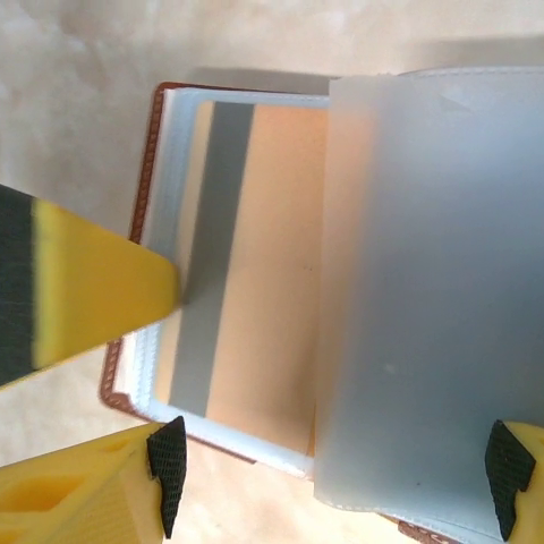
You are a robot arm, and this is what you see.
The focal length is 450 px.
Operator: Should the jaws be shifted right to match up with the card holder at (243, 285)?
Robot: No.
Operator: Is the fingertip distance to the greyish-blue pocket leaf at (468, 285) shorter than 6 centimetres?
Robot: Yes.
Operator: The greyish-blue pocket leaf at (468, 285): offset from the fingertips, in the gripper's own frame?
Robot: Go 28 millimetres right, 30 millimetres up and 14 millimetres forward.
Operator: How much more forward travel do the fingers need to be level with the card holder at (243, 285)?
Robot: Around 37 millimetres forward.
